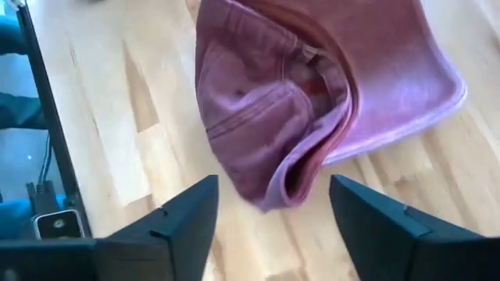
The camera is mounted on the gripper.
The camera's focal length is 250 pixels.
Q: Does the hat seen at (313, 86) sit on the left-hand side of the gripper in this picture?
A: no
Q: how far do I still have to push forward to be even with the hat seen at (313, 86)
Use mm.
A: 98
